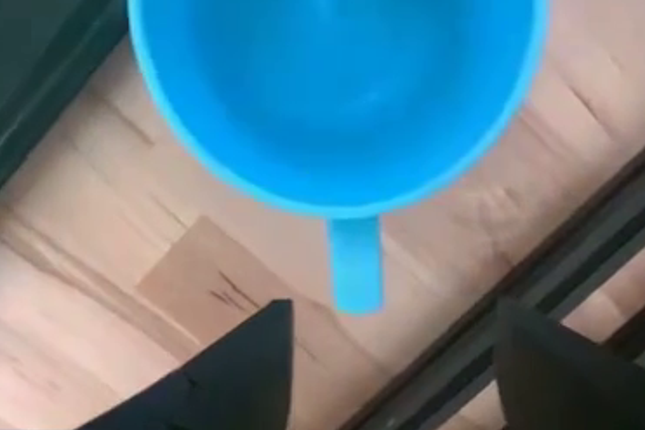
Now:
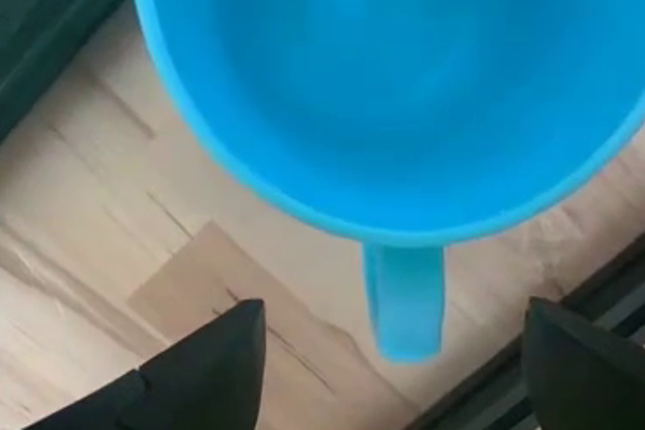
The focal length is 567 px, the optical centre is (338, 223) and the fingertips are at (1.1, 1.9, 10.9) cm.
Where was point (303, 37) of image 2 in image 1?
[274, 57]
